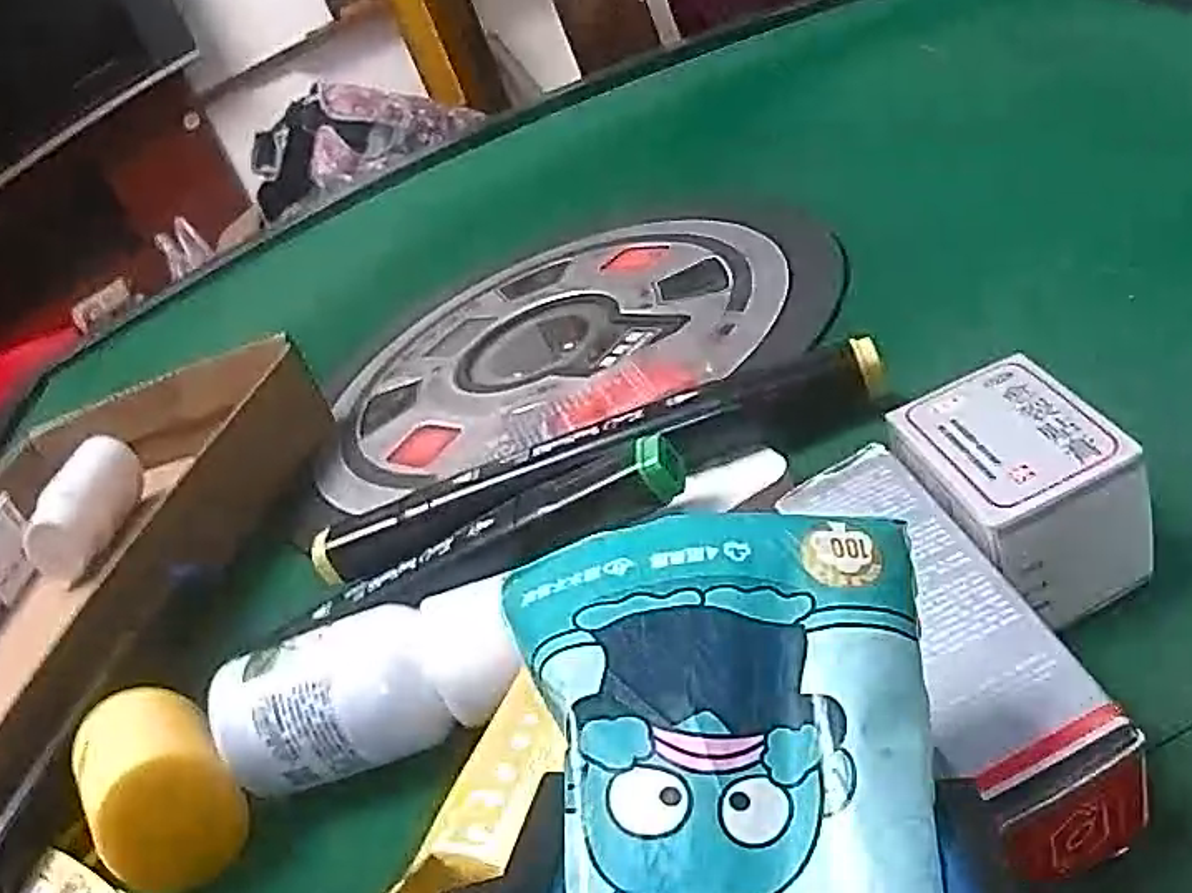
<question>Imagine someone sliding the white box near 1035,475 over to the wall-mounted black television. Right or left, in the image?
(a) left
(b) right</question>
<answer>(a)</answer>
<question>Which vertical direction in the frame gets the wall-mounted black television over to the white box near 1035,475?
(a) up
(b) down</question>
<answer>(b)</answer>
<question>The white box near 1035,475 is the target. Does the wall-mounted black television need to go farther from the camera or closer to it to reach it? Pick one.
(a) closer
(b) farther</question>
<answer>(a)</answer>
